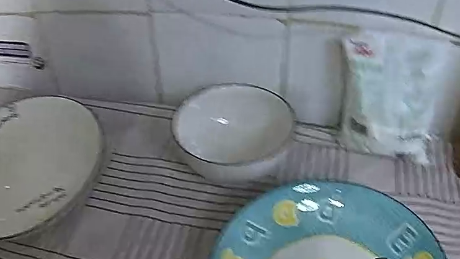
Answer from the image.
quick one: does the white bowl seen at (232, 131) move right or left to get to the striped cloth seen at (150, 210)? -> left
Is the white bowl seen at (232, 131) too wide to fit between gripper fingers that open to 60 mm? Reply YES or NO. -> YES
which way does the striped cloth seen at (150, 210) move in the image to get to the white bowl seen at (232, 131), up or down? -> up
